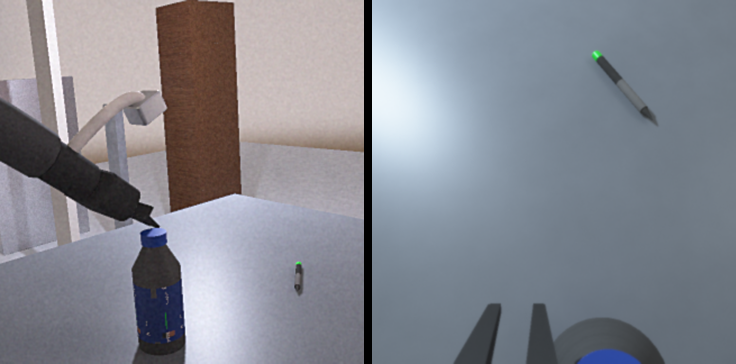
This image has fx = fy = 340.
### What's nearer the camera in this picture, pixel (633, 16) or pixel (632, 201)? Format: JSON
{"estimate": "pixel (632, 201)"}

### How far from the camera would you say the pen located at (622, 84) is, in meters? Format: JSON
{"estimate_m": 0.325}

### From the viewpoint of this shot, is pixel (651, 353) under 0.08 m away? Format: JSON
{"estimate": false}

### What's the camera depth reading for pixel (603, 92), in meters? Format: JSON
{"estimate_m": 0.333}

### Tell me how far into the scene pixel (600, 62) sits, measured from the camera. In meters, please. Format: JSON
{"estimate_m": 0.341}

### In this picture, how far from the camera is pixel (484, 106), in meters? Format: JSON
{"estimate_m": 0.337}

